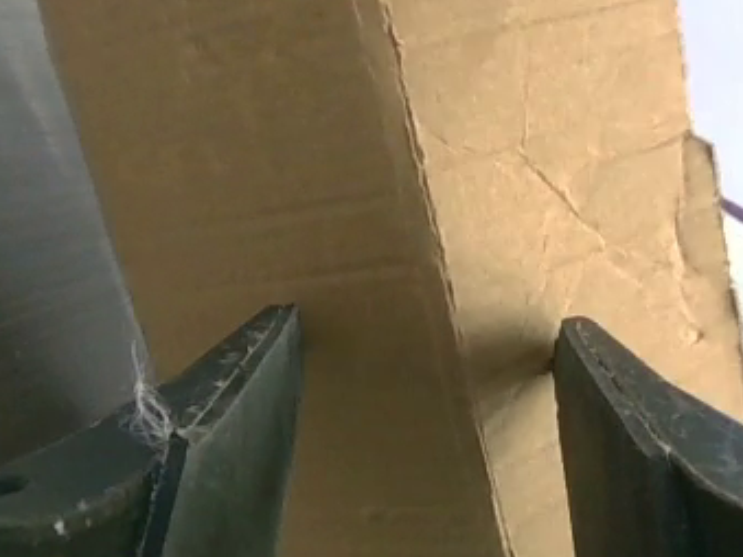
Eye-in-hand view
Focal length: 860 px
Lining my fingers up with the box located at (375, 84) takes a sideways move of 0.7 centimeters left.
The box lies at roughly 13.9 centimeters from the camera.
